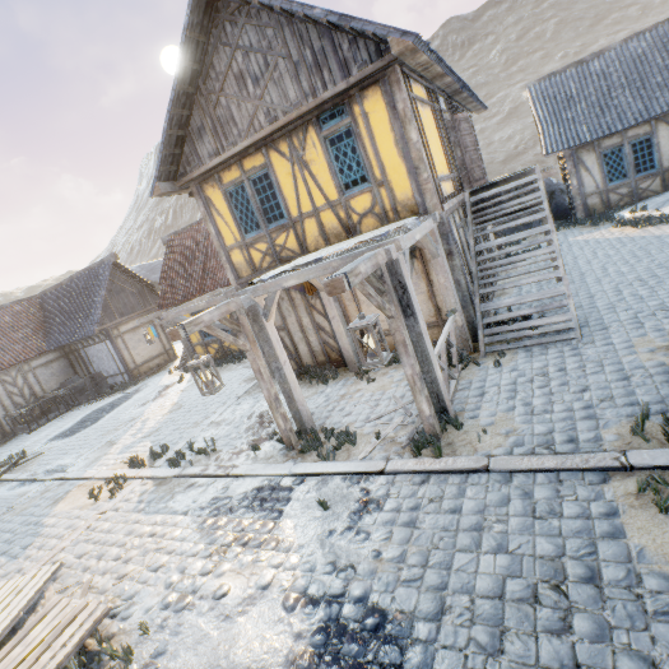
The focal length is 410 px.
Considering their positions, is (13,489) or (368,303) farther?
(13,489)

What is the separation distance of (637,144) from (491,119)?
61.6 metres

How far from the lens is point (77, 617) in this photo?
193 inches

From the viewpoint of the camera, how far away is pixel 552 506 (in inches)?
175

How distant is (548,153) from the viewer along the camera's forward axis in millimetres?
16410

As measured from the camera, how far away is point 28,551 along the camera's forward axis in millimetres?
7411

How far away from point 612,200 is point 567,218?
73.4 inches

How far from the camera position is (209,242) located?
16.5 meters

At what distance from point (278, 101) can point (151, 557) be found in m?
8.88

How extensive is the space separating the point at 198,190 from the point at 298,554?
9132 mm

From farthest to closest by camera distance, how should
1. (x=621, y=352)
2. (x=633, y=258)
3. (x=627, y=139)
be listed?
(x=627, y=139), (x=633, y=258), (x=621, y=352)

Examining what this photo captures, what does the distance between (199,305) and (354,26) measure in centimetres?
810

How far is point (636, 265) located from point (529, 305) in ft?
8.92

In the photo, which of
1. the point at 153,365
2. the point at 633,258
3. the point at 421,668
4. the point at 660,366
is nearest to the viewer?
the point at 421,668

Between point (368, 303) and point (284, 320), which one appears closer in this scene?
point (368, 303)

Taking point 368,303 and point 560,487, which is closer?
point 560,487

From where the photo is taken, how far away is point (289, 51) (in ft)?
26.9

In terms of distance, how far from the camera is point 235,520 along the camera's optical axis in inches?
241

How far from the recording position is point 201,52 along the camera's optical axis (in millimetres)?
8843

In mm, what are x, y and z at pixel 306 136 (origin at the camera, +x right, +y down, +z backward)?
(-643, -4388, -8975)

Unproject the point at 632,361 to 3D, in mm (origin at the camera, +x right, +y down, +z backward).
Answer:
(4544, 404, -6507)

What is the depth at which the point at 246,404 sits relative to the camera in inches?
427

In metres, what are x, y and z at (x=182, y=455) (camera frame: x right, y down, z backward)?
(-3.35, 2.65, -8.81)
